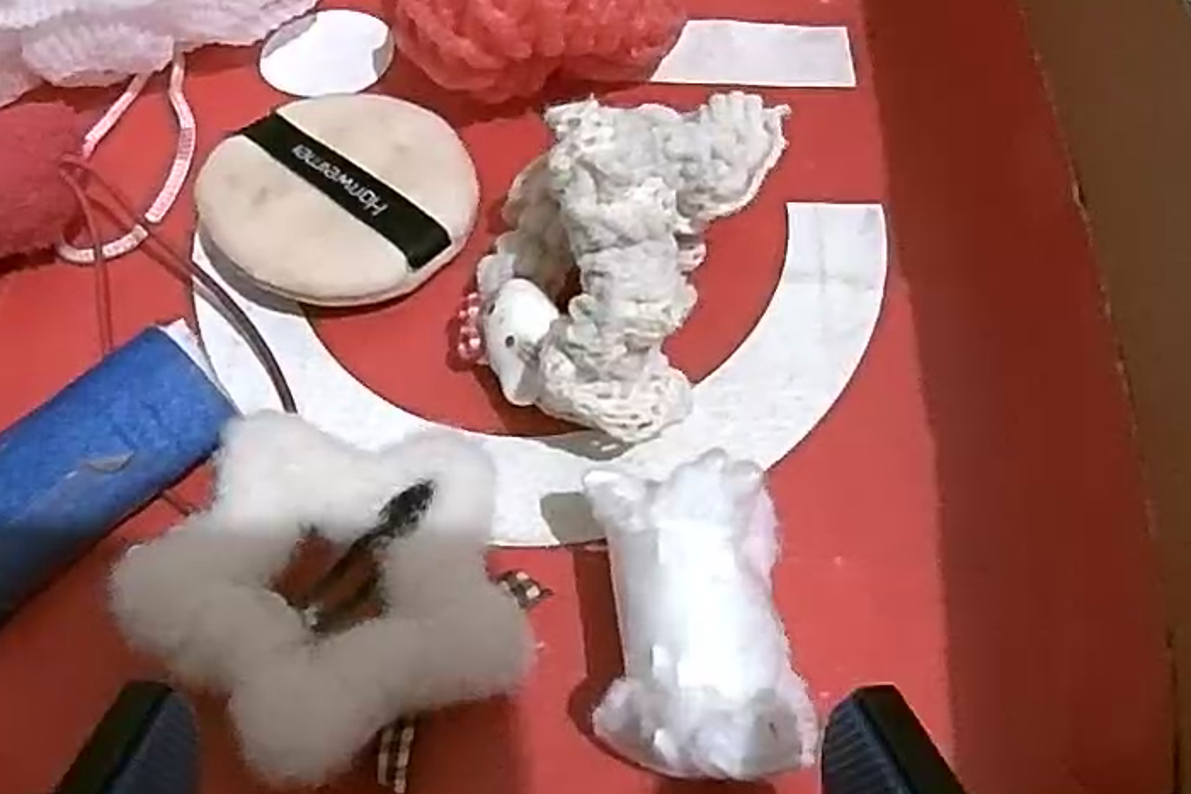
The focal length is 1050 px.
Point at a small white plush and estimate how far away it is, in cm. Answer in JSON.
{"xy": [701, 636], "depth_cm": 13.7}
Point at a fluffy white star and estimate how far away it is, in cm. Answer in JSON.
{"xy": [327, 585], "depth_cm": 15.9}
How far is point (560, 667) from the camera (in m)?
0.159
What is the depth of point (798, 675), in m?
0.154
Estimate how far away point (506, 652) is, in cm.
14.8
